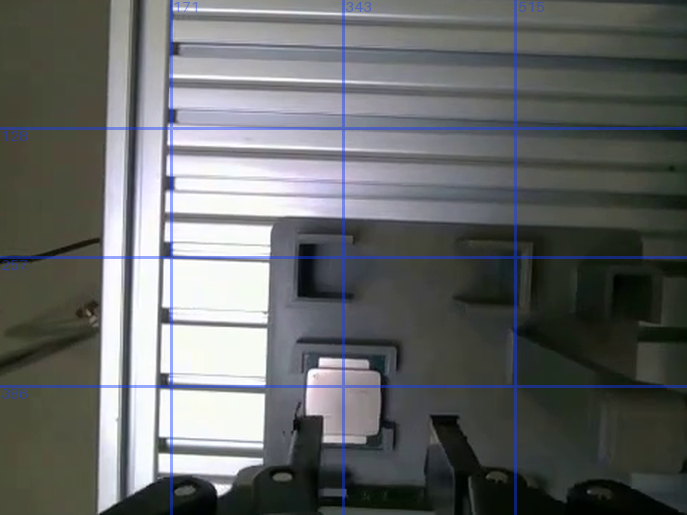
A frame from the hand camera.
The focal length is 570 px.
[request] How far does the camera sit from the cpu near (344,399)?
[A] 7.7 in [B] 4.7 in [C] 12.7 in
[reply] [C]
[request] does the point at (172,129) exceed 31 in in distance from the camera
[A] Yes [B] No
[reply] [B]
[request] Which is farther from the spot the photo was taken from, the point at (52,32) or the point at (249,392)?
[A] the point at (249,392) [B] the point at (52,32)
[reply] [B]
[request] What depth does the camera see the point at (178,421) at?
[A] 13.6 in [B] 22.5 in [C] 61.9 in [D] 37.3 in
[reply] [A]
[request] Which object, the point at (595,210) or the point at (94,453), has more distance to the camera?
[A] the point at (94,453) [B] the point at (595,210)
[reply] [A]
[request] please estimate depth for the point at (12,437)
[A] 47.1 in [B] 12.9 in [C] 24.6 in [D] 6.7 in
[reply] [A]
